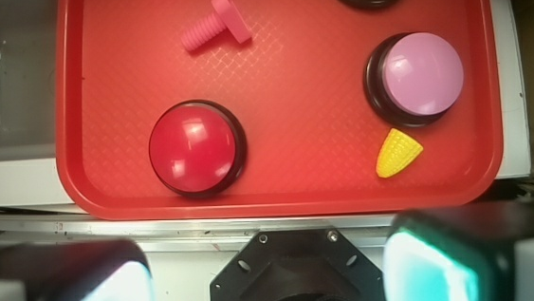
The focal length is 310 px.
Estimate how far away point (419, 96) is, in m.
0.26
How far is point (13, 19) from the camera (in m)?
0.29
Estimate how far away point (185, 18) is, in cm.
28.9
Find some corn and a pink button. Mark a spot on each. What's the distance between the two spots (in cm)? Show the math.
Corn: at (399, 153), depth: about 27.0 cm
Pink button: at (421, 77), depth: about 26.1 cm
Gap in the image plane: about 6.6 cm
Depth gap = 27.0 - 26.1 = 0.9 cm
Straight-line distance = sqrt(gap in the image plane^2 + depth gap^2) = sqrt(6.6^2 + 0.9^2) = 6.7 cm
